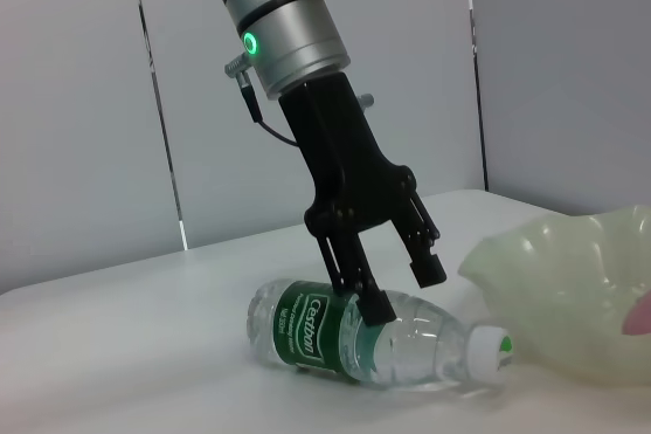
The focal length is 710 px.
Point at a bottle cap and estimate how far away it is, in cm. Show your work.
Position in the image: (489, 345)
Edges: (486, 384), (492, 327)
Apparent span = sqrt((492 - 486)**2 + (384 - 327)**2) = 57 px
Physical span ~ 3.3 cm
Depth = focal length * physical span / apparent span = 710 * 3.3 / 57 = 41.1 cm
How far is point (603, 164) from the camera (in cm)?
72.2
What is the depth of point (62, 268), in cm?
83.3
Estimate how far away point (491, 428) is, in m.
0.401
